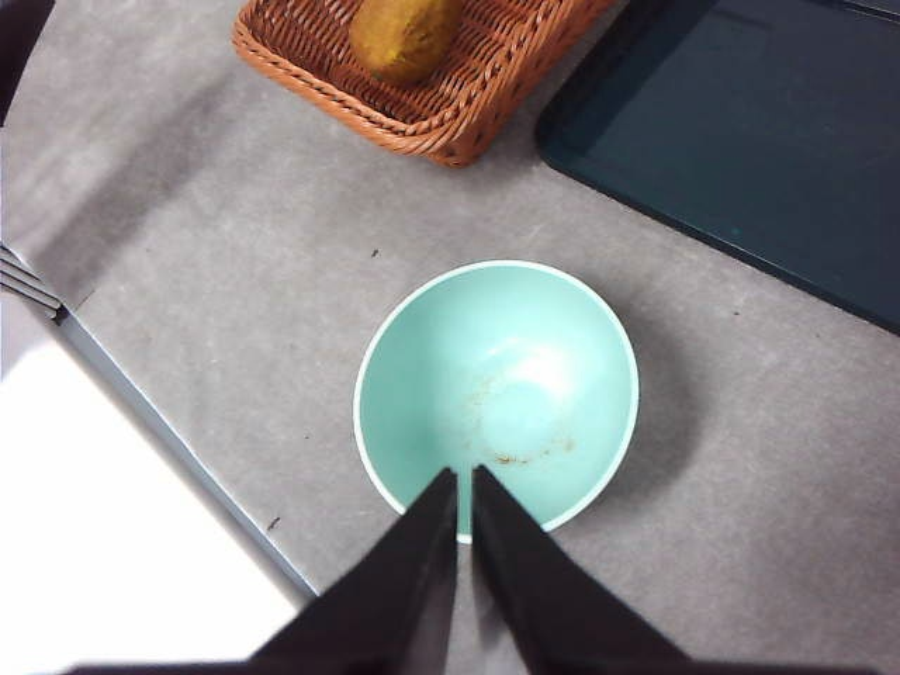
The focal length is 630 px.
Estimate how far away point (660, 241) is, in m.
0.321
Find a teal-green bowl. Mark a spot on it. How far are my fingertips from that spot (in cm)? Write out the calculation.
Where the fingertips would meet: at (466, 487), depth ≈ 12.3 cm
Teal-green bowl: at (501, 369), depth ≈ 31.9 cm
Forward = object depth - fingertip depth = 31.9 - 12.3 = 19.6 cm
Right of the fingertips ≈ 1.9 cm
Down from the fingertips ≈ -1.3 cm
Straight-line distance = sqrt(forward^2 + right^2 + down^2) = sqrt(19.6^2 + 1.9^2 + (-1.3)^2) = 19.7 cm
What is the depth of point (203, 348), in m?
0.384
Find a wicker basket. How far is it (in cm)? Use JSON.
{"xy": [445, 120], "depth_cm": 31.3}
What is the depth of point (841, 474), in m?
0.260
